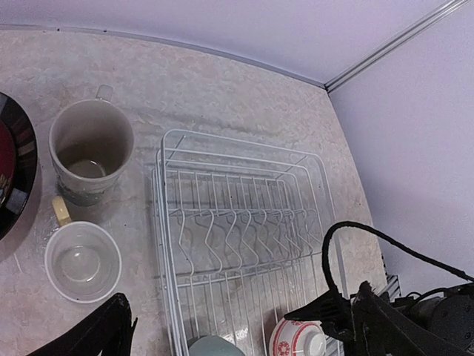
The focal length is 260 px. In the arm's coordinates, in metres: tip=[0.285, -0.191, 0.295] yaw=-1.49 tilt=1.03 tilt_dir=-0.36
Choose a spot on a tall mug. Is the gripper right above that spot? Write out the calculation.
Tall mug: at (91, 135)
Where the gripper would land: (119, 292)
Error right in the picture ≈ -0.073 m
Error up in the picture ≈ 0.176 m
Picture right, in the arm's axes = (cos(yaw), sin(yaw)) = (cos(-1.49), sin(-1.49)) = (0.081, -0.997)
Picture up, in the arm's axes = (-sin(yaw), cos(yaw)) = (0.997, 0.081)
Move = error right × picture right + error up × picture up = -0.073 × (0.081, -0.997) + 0.176 × (0.997, 0.081) = (0.170, 0.087) m
New position = tip + move = (0.285, -0.191) + (0.170, 0.087) = (0.455, -0.104) m
Distance to move = √(0.170² + 0.087²) = 0.191 m
Lined up (within 0.02 m)? 0.191 ≥ 0.02, so no
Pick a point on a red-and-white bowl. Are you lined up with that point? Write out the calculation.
Red-and-white bowl: at (293, 337)
Where the gripper would land: (119, 292)
Error right in the picture ≈ 0.261 m
Error up in the picture ≈ -0.075 m
Picture right, in the arm's axes = (cos(yaw), sin(yaw)) = (cos(-1.49), sin(-1.49)) = (0.081, -0.997)
Picture up, in the arm's axes = (-sin(yaw), cos(yaw)) = (0.997, 0.081)
Move = error right × picture right + error up × picture up = 0.261 × (0.081, -0.997) + (-0.075) × (0.997, 0.081) = (-0.054, -0.266) m
New position = tip + move = (0.285, -0.191) + (-0.054, -0.266) = (0.231, -0.457) m
Distance to move = √((-0.054)² + (-0.266)²) = 0.271 m
Lined up (within 0.02 m)? 0.271 ≥ 0.02, so no
